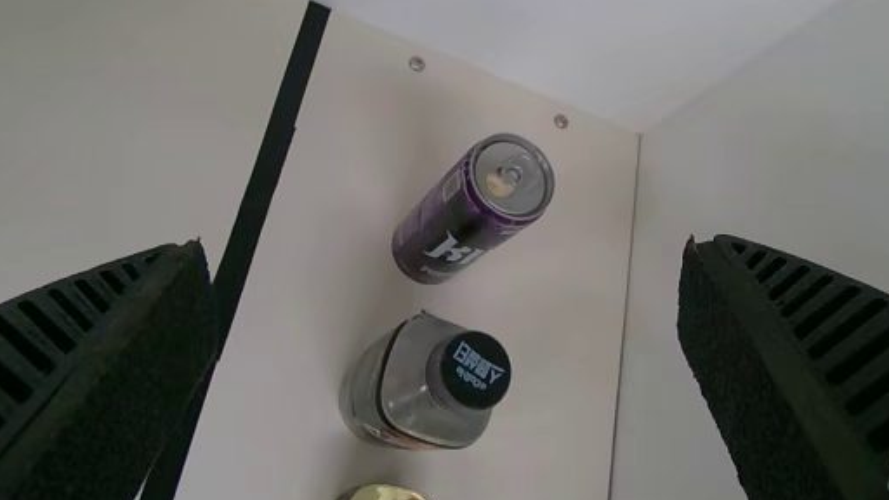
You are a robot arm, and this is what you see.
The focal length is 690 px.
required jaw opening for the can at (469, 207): 5.4 centimeters.
